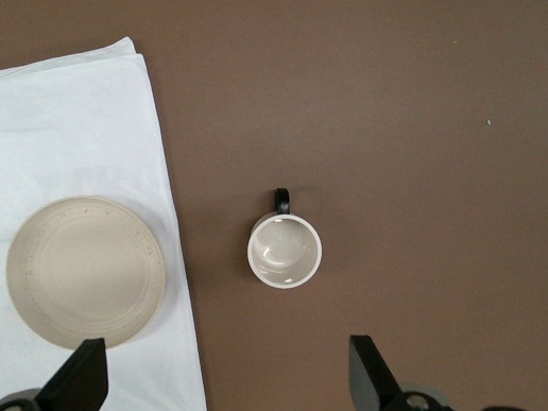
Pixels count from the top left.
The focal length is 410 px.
Operator: If a left-to-right scan line sweeps across the photo, does it pass the gripper before or after the mug?
Robot: before
Operator: If a tag for the gripper must sit beside it facing the dark handle, should it go on the gripper's left or right side?
Robot: right
